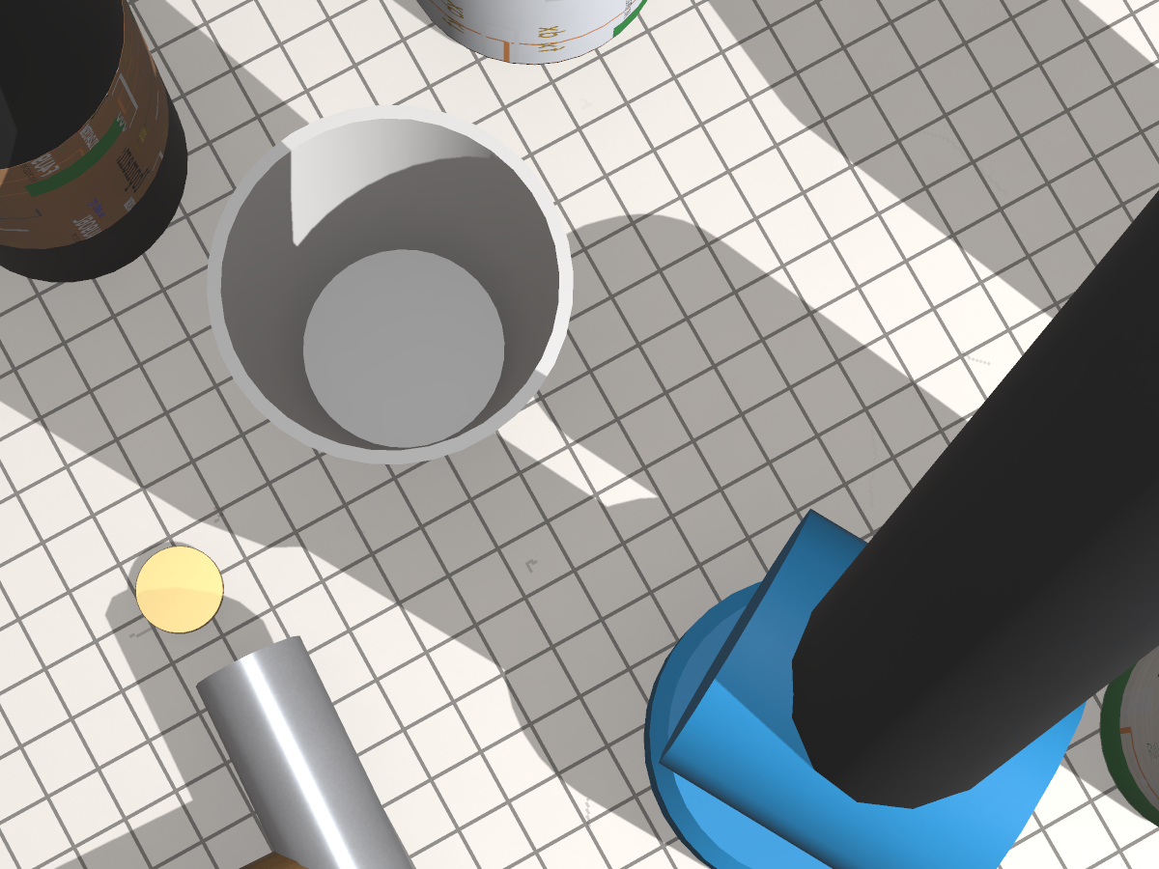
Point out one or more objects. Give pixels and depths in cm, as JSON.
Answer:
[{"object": "coin", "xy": [179, 589], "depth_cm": 66.3}]

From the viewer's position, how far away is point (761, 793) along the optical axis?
1.682ft

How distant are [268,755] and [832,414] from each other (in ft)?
0.52

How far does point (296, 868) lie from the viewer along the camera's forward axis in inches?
24.94

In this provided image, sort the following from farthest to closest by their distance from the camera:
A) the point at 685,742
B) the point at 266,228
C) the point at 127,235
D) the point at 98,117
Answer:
1. the point at 127,235
2. the point at 266,228
3. the point at 98,117
4. the point at 685,742

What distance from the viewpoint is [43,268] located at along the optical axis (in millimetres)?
659

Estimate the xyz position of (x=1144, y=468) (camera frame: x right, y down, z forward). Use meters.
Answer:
(0.070, 0.004, 0.342)

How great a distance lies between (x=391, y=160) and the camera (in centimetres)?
61.9

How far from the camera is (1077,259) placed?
2.240 feet

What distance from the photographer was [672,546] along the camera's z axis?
67.0 cm

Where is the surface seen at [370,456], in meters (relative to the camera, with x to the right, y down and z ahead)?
(-0.044, 0.005, 0.586)

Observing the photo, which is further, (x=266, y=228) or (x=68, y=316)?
(x=68, y=316)

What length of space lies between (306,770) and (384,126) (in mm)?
149

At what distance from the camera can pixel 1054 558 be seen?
1.235 ft

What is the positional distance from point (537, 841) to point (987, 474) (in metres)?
0.30

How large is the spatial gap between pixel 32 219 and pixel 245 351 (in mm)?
56

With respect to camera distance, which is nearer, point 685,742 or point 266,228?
point 685,742

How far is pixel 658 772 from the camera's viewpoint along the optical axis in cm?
63.1
